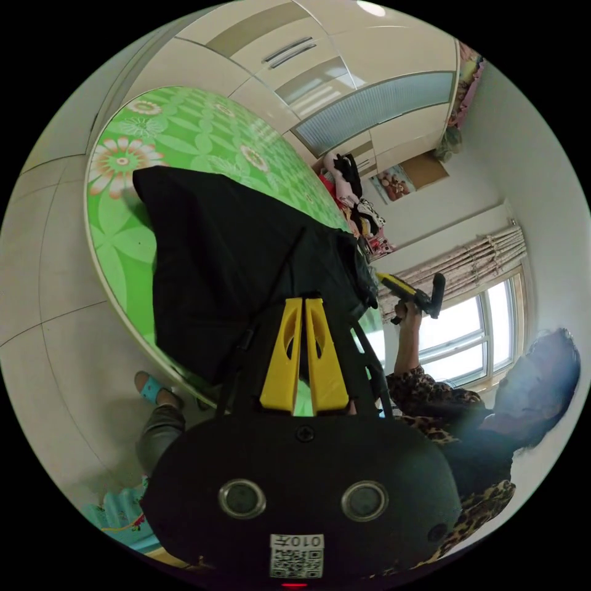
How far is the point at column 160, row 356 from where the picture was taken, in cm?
9.9
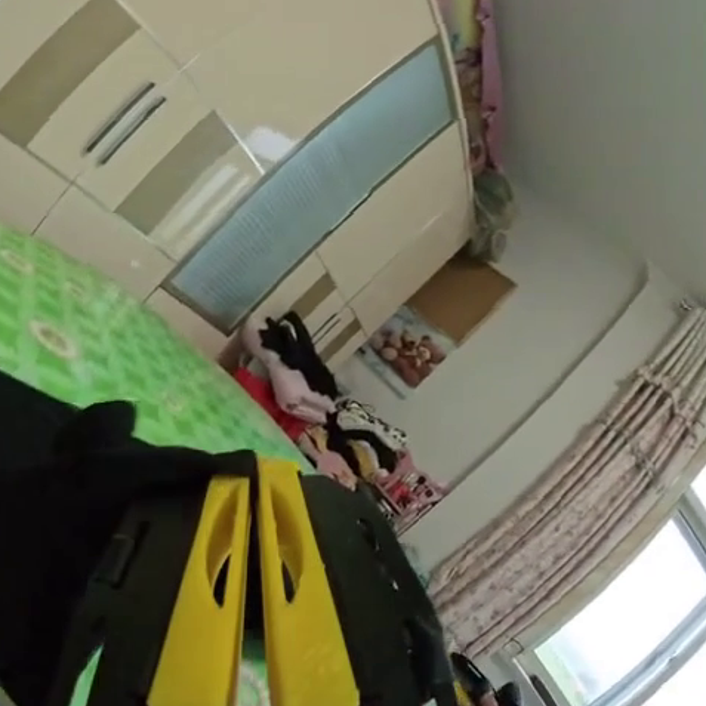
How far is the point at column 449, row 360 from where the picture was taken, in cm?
311.0
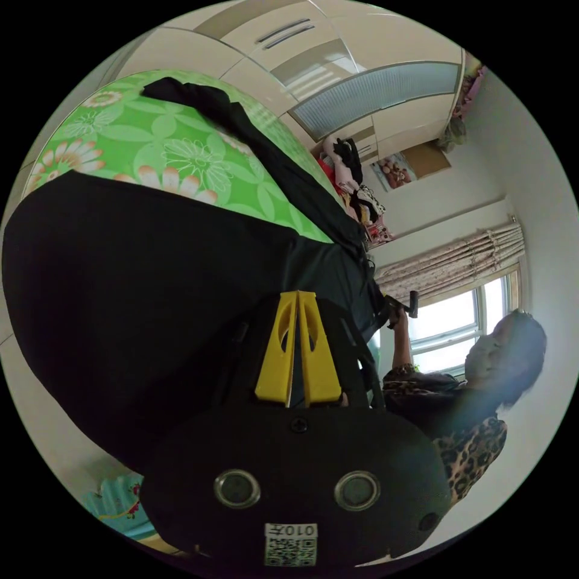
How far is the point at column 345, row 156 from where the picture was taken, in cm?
112.8
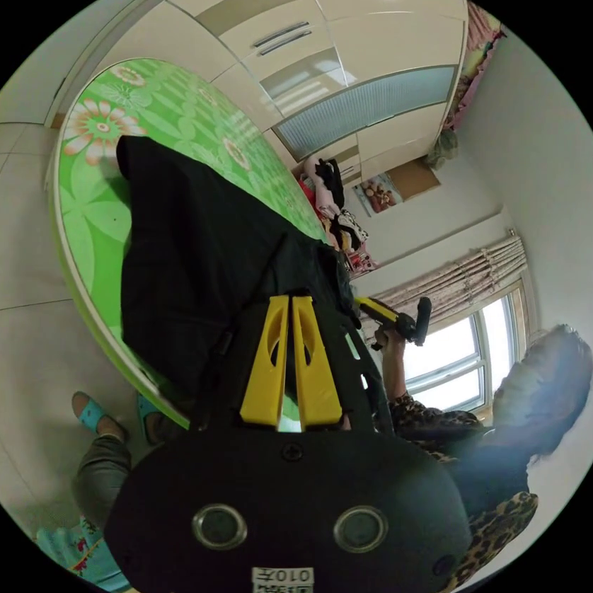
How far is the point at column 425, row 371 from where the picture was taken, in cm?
291.0
